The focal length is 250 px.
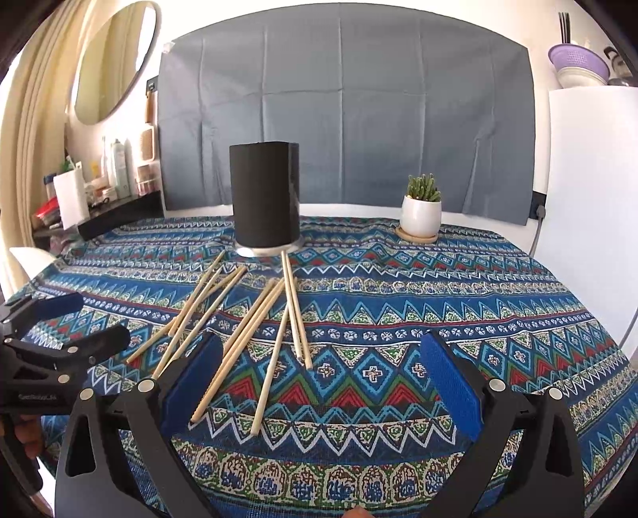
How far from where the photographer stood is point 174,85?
0.510m

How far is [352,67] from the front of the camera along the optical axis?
0.462m

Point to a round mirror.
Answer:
(116, 60)

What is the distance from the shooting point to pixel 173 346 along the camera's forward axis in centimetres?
17.6

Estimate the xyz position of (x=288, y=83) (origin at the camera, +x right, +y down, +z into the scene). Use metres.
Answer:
(-0.076, -0.467, 0.498)

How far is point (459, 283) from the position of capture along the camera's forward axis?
278 millimetres

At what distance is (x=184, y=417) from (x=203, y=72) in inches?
31.71

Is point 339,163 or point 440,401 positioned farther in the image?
point 339,163

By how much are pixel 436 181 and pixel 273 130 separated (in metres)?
0.444

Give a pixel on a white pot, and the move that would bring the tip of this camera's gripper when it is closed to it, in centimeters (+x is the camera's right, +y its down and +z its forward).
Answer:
(422, 215), offset (17.9, -12.2, 26.1)

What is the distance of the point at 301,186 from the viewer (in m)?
0.620

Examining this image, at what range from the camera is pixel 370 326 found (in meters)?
0.214

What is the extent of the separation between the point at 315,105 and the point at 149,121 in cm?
55.2

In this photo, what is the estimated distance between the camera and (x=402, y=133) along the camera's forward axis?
0.521 m

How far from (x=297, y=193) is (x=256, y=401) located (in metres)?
0.294

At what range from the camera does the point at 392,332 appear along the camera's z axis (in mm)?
205

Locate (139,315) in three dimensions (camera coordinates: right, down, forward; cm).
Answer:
(-19.6, 5.5, 21.3)

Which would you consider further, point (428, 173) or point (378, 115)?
point (428, 173)

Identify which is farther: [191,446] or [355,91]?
[355,91]
